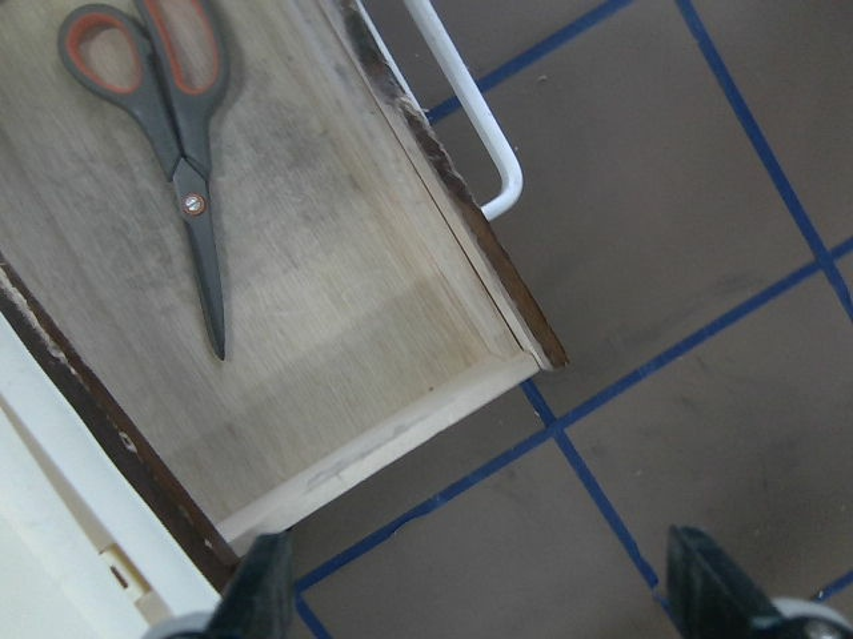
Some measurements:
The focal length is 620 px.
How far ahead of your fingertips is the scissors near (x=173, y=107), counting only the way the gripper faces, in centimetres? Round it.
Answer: approximately 17 cm
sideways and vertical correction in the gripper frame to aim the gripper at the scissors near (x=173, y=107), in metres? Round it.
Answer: left: 0.14 m / up: 0.15 m
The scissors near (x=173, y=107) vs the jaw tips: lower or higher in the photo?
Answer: higher
